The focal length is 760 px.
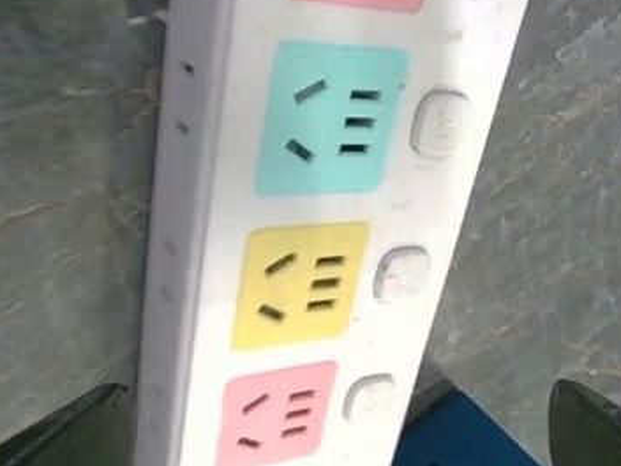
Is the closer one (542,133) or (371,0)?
(371,0)

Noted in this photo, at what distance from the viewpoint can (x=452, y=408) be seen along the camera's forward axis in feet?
0.940

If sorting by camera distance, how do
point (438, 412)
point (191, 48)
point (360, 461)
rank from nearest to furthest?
point (191, 48) < point (360, 461) < point (438, 412)

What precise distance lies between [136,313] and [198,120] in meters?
0.067

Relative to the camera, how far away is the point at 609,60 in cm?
25.0

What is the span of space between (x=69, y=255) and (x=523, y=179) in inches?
5.85

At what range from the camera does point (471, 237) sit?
257 millimetres

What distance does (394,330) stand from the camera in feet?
0.698

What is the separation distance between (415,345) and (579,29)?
110mm

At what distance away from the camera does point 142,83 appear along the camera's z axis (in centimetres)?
17.8

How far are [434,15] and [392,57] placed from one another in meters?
0.014

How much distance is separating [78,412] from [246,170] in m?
0.066

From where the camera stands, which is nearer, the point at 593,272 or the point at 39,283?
the point at 39,283

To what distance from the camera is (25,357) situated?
0.194m

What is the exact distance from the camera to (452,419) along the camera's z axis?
11.15 inches

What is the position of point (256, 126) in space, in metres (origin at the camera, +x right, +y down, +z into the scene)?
(-0.011, -0.022, 0.163)

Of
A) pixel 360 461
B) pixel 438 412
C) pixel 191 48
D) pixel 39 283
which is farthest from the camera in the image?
pixel 438 412

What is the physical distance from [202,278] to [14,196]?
46 millimetres

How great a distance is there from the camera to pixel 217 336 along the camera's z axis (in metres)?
0.182

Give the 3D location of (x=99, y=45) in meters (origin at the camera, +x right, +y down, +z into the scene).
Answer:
(-0.045, -0.040, 0.170)

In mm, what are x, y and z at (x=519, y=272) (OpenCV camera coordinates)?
(77, 15, 278)

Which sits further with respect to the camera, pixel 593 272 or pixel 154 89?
pixel 593 272

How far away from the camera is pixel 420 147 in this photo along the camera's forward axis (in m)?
0.187
